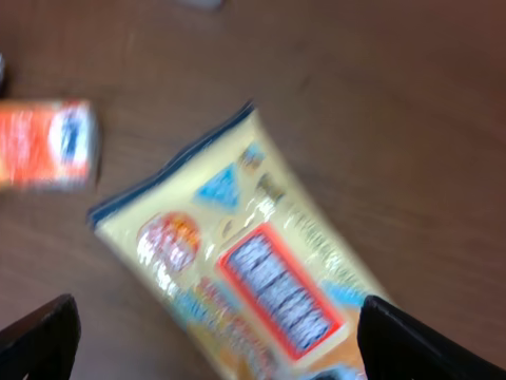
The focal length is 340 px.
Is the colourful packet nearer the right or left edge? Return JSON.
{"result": "left"}
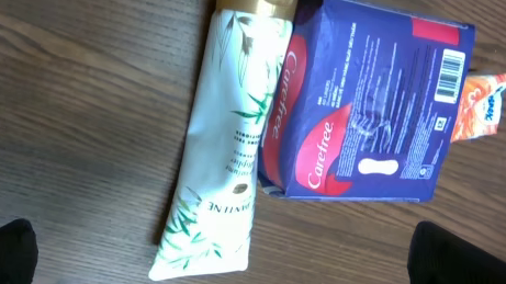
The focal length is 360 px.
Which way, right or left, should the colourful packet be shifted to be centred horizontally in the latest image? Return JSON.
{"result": "left"}
